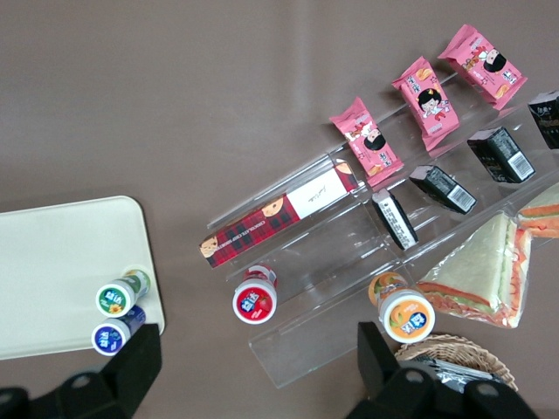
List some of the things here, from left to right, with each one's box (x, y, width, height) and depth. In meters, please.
- white plastic tray: [0, 196, 164, 164], 0.595 m
- small white bottle: [92, 306, 54, 50], 0.523 m
- small white bottle: [96, 270, 54, 48], 0.514 m
- red plaid box: [200, 162, 158, 105], 0.465 m
- clear plastic shelf: [209, 76, 350, 312], 0.580 m
- small white bottle: [232, 265, 46, 60], 0.416 m
- pink snack packet: [329, 97, 75, 90], 0.493 m
- orange labeled bottle: [369, 271, 66, 72], 0.354 m
- small black box: [372, 189, 46, 62], 0.430 m
- pink snack packet: [392, 57, 67, 94], 0.482 m
- wicker basket: [395, 334, 123, 57], 0.558 m
- small black box: [410, 166, 67, 48], 0.423 m
- wrapped sandwich: [418, 212, 113, 116], 0.349 m
- pink snack packet: [438, 24, 90, 86], 0.474 m
- small black box: [467, 127, 68, 56], 0.419 m

